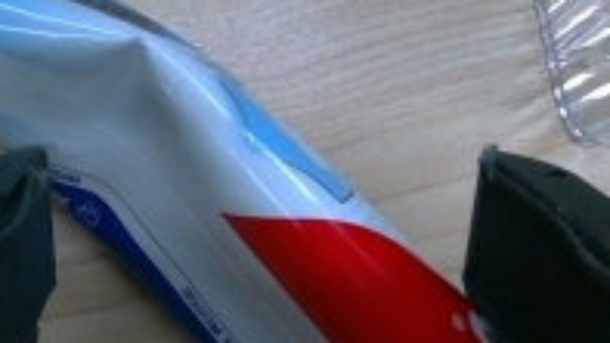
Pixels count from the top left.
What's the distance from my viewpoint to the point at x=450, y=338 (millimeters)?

Depth: 89 millimeters.

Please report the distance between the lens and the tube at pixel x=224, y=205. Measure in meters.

Looks like 0.09 meters.

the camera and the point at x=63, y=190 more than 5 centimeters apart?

yes

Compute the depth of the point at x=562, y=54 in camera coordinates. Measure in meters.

Roughly 0.15 meters.

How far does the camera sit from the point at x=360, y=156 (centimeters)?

Somewhere near 13 centimeters.

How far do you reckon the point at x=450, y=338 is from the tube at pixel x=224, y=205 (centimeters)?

Around 3 centimeters.

